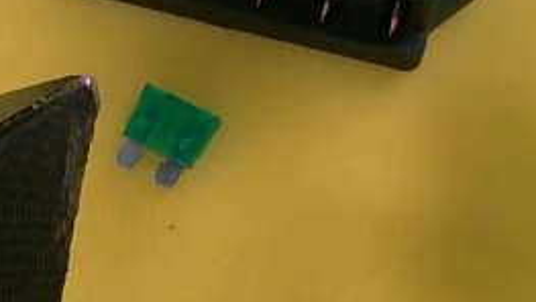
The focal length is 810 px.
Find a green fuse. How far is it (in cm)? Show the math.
Position in the image: (168, 127)
Opposite edges: (129, 122), (201, 157)
Apparent size = sqrt((201 - 129)**2 + (157 - 122)**2) = 80 px
Actual size ~ 1.7 cm
Distance = focal length * actual size / apparent size = 810 * 1.7 / 80 = 17.2 cm
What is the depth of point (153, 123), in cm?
17.1
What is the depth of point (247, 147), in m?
0.17
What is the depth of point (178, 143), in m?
0.17
